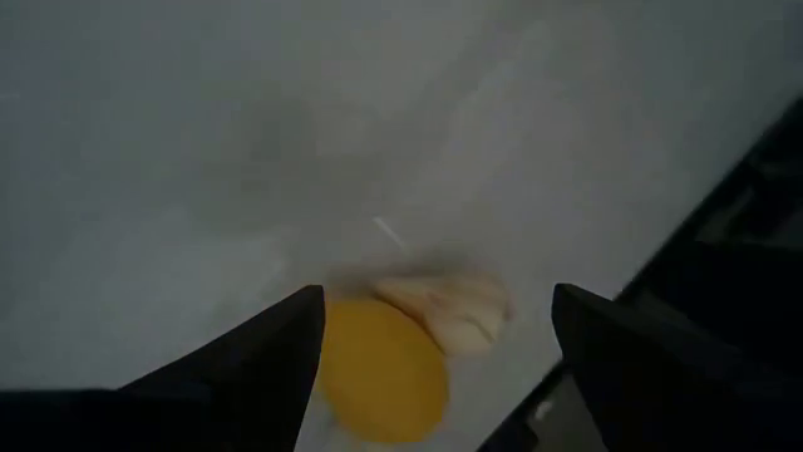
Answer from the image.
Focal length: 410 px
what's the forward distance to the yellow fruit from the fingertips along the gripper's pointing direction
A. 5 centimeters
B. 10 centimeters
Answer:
A
